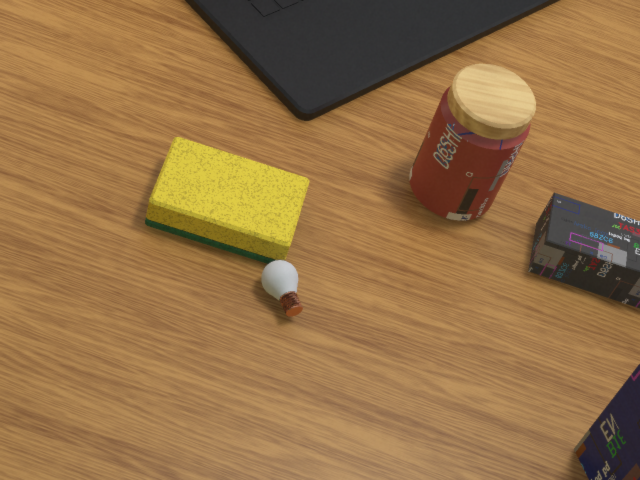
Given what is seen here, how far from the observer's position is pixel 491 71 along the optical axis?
89.2cm

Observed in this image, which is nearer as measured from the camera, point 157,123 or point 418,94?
point 157,123

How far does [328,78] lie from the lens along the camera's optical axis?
3.225 ft

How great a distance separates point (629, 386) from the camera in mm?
779

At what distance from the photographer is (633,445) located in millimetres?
784

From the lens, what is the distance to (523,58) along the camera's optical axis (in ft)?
3.489

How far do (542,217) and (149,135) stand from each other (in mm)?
282

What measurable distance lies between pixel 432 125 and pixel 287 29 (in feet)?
0.538

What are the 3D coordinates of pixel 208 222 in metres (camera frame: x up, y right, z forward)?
(0.011, -0.072, 0.861)

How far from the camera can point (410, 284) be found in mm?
898

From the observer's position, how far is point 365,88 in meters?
0.989

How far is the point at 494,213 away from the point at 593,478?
0.214m

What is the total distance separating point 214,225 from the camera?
2.828 ft

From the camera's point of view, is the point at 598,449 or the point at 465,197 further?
the point at 465,197

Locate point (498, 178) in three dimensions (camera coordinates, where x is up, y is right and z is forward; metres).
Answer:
(0.042, 0.122, 0.908)

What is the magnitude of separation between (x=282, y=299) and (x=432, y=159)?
0.488 ft
